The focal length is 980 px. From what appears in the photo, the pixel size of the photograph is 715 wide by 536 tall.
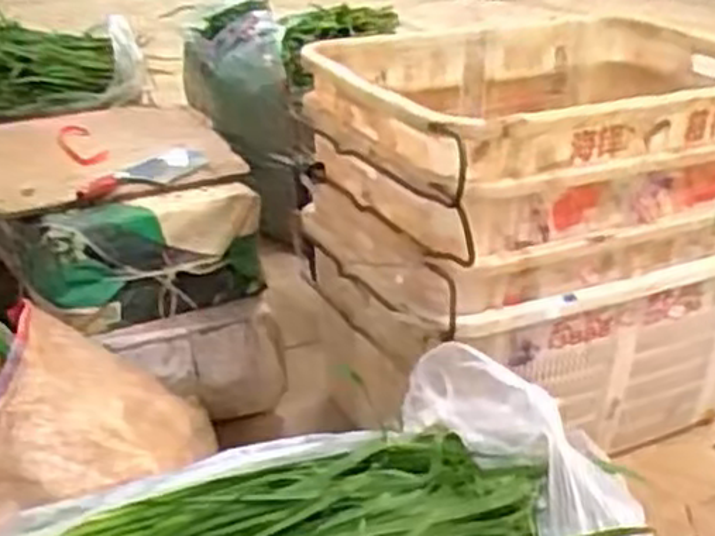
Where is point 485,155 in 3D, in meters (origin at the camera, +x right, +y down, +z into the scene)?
(0.154, -0.135, 1.187)

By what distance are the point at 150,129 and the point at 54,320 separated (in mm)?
646

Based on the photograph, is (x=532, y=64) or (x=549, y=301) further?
(x=532, y=64)

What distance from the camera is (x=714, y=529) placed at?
58.48 inches

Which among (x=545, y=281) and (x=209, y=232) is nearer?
(x=545, y=281)

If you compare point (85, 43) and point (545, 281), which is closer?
point (545, 281)

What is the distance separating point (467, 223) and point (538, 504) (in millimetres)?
447

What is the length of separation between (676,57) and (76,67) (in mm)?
1327

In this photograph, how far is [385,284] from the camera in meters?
1.355

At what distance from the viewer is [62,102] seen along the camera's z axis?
2.174m

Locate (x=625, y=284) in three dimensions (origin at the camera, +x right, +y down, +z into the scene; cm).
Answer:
(38.0, 2.3, 140.6)

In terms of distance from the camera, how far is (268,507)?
2.784 feet

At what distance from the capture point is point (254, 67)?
2.268 m

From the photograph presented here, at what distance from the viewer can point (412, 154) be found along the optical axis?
1.300 meters

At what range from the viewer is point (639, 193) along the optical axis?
1359 mm

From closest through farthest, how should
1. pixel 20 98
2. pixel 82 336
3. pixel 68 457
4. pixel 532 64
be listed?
pixel 68 457
pixel 82 336
pixel 532 64
pixel 20 98

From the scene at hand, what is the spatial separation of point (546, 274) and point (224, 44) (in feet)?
4.120

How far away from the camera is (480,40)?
1696 mm

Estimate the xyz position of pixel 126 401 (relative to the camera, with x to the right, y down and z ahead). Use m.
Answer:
(-0.331, 0.191, 1.397)

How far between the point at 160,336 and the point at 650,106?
84.1cm

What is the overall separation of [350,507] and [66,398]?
0.526 m

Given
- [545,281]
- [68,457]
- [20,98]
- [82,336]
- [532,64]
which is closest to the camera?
[68,457]

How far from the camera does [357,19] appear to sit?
2090 mm
